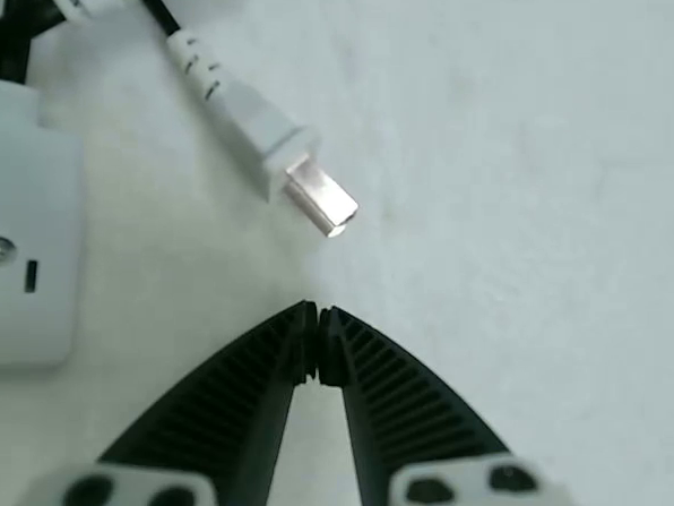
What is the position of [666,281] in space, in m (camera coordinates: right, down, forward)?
(0.085, 0.007, 0.130)

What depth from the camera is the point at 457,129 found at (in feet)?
0.392

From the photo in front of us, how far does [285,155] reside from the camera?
0.096 metres

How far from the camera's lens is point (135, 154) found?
0.382ft

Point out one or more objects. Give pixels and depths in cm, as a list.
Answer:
- white socket block (20,257): 9.9 cm

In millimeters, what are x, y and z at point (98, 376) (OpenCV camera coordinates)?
(-58, 30, 126)

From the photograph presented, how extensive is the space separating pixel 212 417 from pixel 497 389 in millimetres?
78

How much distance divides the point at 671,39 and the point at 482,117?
4.8 cm

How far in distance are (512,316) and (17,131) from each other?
0.380 ft

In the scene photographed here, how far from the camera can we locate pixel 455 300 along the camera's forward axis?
0.127 metres

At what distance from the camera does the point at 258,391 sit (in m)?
0.097

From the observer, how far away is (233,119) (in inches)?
3.97

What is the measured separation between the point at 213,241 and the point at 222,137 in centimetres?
2.4

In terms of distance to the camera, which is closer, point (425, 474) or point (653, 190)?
point (425, 474)

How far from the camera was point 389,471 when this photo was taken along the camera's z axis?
3.10 inches

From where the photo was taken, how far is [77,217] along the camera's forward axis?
10.3 centimetres

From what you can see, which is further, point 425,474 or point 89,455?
point 89,455
